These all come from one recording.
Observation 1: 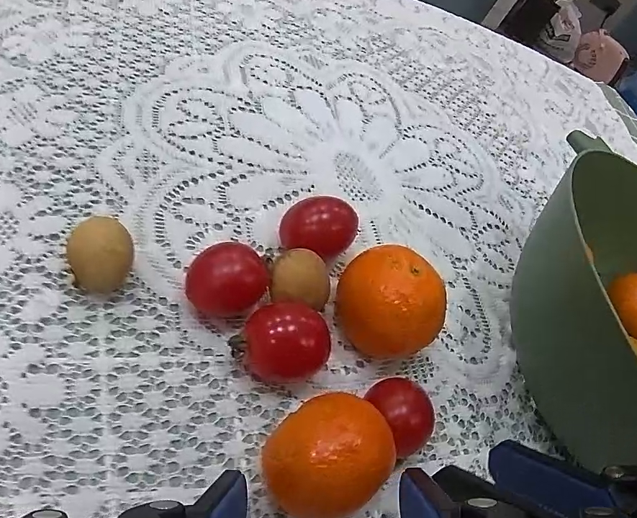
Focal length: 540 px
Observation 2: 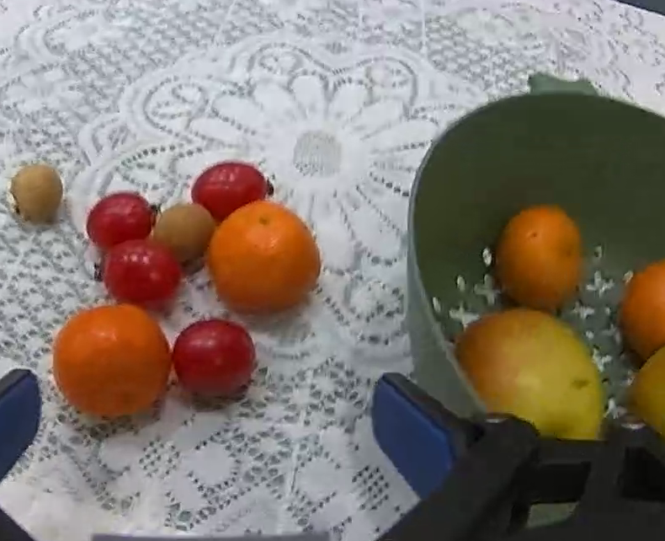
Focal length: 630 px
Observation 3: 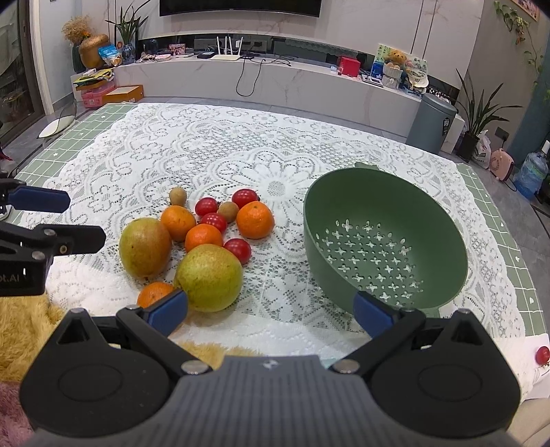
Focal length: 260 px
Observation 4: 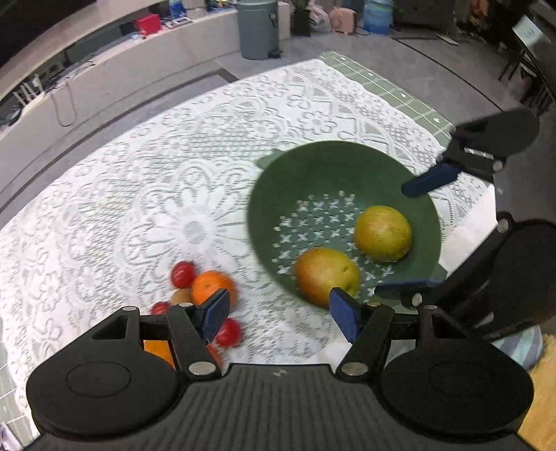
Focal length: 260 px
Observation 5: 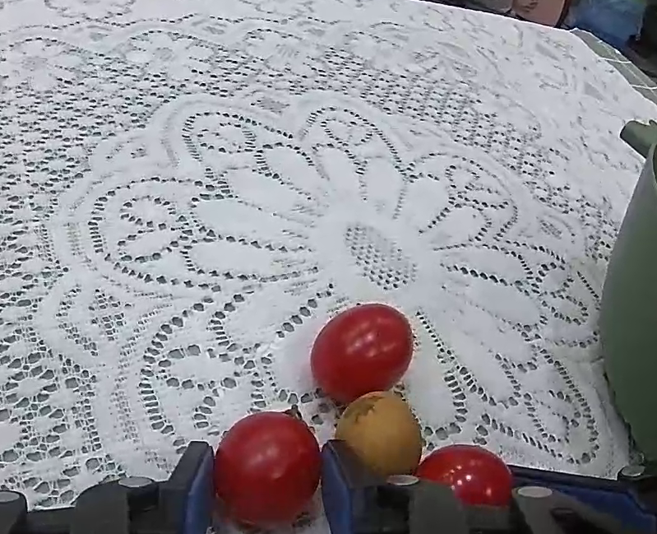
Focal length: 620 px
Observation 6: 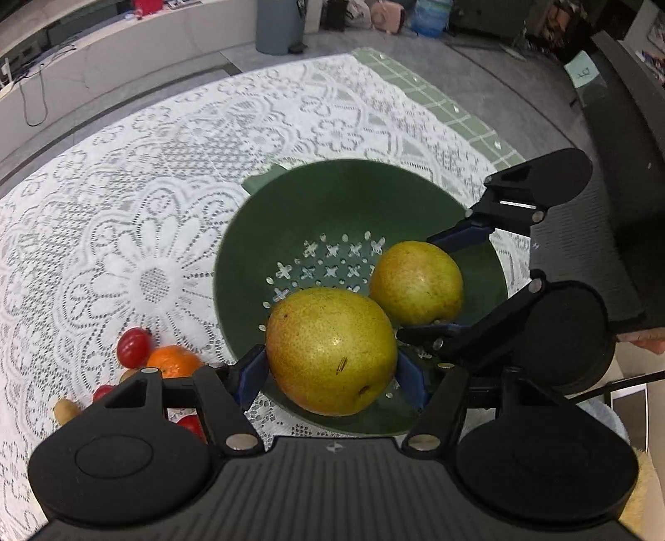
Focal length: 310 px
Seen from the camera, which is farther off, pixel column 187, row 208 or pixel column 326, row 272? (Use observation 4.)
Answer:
pixel column 187, row 208
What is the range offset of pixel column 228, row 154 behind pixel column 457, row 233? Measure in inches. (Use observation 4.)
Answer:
2.9 inches
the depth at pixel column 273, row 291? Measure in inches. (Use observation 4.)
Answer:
11.2 inches
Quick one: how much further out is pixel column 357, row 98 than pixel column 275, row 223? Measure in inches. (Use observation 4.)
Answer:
6.1 inches
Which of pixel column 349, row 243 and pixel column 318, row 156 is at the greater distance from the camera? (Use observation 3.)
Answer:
pixel column 318, row 156
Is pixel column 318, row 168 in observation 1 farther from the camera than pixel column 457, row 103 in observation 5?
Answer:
nope
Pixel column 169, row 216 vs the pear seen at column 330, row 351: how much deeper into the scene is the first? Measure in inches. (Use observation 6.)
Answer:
6.3 inches
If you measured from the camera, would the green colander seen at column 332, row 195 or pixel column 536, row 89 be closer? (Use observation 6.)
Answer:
the green colander seen at column 332, row 195
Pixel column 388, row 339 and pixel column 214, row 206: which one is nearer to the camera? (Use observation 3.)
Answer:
pixel column 388, row 339
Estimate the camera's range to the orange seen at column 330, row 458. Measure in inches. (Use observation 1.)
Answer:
5.8 inches
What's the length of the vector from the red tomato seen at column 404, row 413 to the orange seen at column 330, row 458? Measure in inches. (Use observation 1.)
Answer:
1.8 inches
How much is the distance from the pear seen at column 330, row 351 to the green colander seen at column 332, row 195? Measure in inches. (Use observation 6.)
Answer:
6.3 inches
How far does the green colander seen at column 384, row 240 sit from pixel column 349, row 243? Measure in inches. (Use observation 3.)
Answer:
2.2 inches
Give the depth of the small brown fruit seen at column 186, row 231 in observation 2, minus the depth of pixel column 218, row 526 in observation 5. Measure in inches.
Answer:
4.4 inches
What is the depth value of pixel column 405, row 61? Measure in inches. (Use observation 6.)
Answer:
54.7 inches
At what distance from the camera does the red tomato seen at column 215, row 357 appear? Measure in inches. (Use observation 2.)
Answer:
8.9 inches
